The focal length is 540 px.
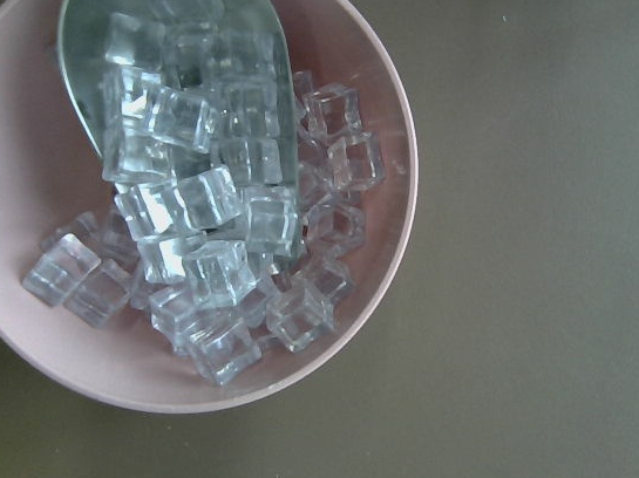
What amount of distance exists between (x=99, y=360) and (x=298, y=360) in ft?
0.304

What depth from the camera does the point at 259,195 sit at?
23.2cm

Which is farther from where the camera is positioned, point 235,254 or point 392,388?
point 392,388

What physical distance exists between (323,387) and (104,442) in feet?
0.441

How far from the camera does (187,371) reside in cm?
25.8

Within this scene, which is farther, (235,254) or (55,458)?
(55,458)

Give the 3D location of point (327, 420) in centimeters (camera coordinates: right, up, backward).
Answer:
(0.5, -10.7, -32.0)

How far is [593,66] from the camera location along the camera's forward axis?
309 millimetres

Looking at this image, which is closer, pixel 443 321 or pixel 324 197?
pixel 324 197

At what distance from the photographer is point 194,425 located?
0.325 meters

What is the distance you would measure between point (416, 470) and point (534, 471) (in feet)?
0.225

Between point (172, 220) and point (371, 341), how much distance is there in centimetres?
14.3

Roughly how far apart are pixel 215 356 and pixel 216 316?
18 millimetres

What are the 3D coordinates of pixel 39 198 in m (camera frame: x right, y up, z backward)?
(-0.140, 0.020, -0.277)

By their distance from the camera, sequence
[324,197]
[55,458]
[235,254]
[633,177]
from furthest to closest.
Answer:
[55,458] → [633,177] → [324,197] → [235,254]

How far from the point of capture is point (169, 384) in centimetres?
24.5

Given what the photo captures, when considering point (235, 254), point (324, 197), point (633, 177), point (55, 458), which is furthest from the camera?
point (55, 458)

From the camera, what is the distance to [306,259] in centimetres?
26.2

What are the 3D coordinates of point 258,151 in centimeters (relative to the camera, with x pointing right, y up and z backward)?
(-2.6, 3.7, -23.3)

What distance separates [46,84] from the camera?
0.265 m

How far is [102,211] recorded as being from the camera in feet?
0.979

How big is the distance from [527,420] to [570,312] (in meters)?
0.068

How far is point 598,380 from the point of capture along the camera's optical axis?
1.017 feet
